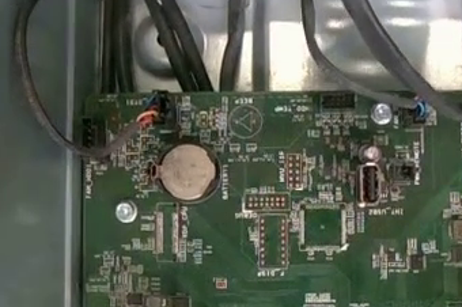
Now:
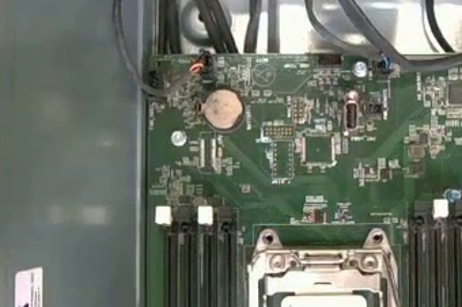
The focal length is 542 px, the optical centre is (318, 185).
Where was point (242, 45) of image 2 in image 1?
[218, 78]
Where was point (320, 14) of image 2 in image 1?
[323, 35]
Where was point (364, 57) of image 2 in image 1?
[389, 99]
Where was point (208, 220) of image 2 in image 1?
out of view
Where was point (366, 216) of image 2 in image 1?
out of view
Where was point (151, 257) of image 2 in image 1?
out of view
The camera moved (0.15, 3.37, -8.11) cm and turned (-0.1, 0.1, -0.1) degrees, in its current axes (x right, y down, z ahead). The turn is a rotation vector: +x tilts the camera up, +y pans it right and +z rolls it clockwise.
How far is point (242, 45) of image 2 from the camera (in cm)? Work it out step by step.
In image 1: (218, 78)
Lens distortion: small
Without the rotation = (218, 78) rotated by (0.1, -0.1, 0.1) degrees = (217, 77)
Parallax in y = 77 - 45 = 32 px
Pixels from centre = 77 - 185 = -108 px
Depth = (focal length × move down - pixels from centre × move ahead) / parallax = (542 × 3.37 - (-108) × (-8.11)) / 32 = (1826.54 - 875.88) / 32 = 950.66 / 32 = 29.7 cm
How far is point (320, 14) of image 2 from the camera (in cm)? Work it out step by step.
In image 1: (323, 35)
Lens distortion: small
Without the rotation = (323, 35) rotated by (0.1, -0.1, 0.1) degrees = (322, 34)
Parallax in y = 34 - 14 = 20 px
Pixels from centre = 34 - 185 = -151 px
Depth = (focal length × move down - pixels from centre × move ahead) / parallax = (542 × 3.37 - (-151) × (-8.11)) / 20 = (1826.54 - 1224.61) / 20 = 601.93 / 20 = 30.1 cm
